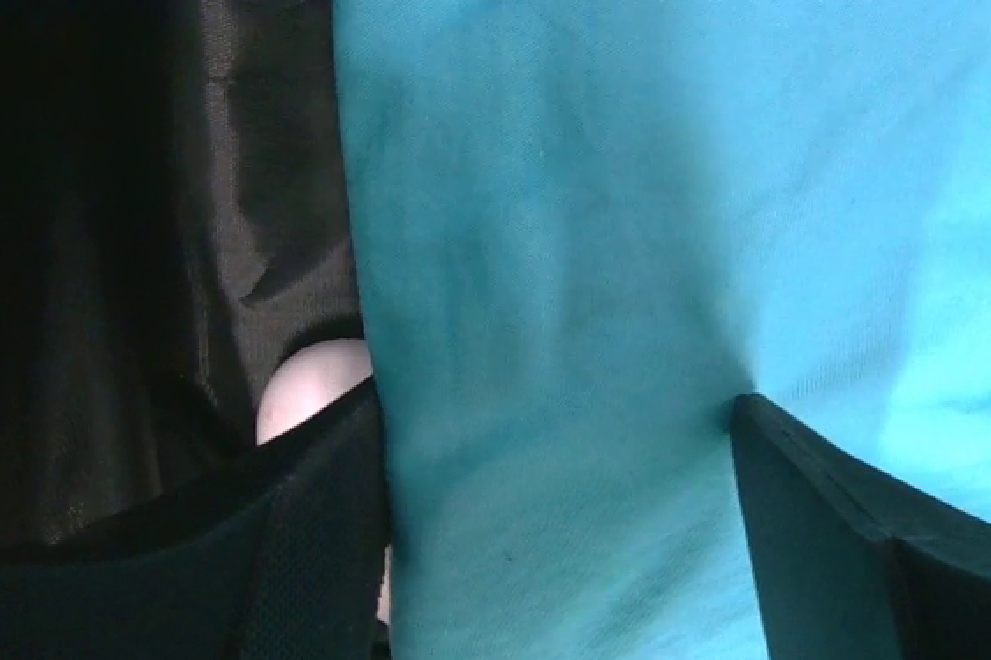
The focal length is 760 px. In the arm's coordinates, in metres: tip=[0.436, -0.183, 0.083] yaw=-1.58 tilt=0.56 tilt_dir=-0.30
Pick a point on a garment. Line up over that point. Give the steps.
Garment: pixel (768, 118)
Where the gripper would land: (578, 397)
Gap right in the picture ≈ 0.025 m
Gap up in the picture ≈ 0.055 m
Picture right, in the arm's axes = (cos(yaw), sin(yaw)) = (cos(-1.58), sin(-1.58)) = (-0.009, -1.000)
Picture up, in the arm's axes = (-sin(yaw), cos(yaw)) = (1.000, -0.009)
Move = gap right × picture right + gap up × picture up = 0.025 × (-0.009, -1.000) + 0.055 × (1.000, -0.009) = (0.055, -0.025) m
New position = tip + move = (0.436, -0.183) + (0.055, -0.025) = (0.491, -0.208) m
Distance to move = √(0.055² + (-0.025)²) = 0.060 m
Lined up before moving (within 0.02 m)? 0.060 ≥ 0.02, so no
